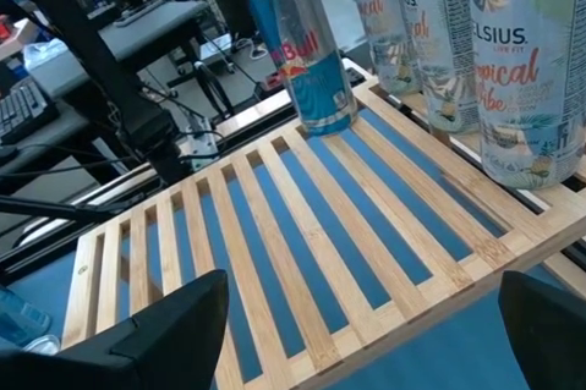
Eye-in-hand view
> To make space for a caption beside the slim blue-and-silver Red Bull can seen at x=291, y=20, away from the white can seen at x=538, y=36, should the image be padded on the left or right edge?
left
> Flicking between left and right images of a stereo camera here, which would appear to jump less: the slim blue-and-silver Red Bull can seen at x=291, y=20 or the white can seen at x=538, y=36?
the slim blue-and-silver Red Bull can
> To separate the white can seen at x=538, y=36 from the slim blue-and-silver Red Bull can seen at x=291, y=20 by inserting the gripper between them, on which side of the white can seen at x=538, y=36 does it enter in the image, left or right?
left
